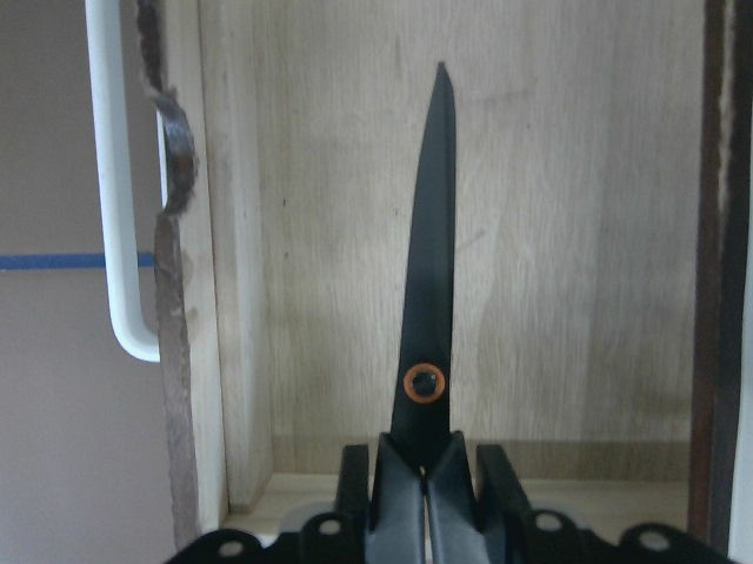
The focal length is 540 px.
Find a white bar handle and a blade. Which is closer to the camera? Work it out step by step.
White bar handle: at (134, 335), depth ≈ 23.3 cm
Blade: at (419, 434), depth ≈ 14.2 cm
Depths: 14.2 < 23.3
Closer to the camera: blade
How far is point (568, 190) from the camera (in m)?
0.244
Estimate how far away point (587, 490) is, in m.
0.260
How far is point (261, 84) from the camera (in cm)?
24.7
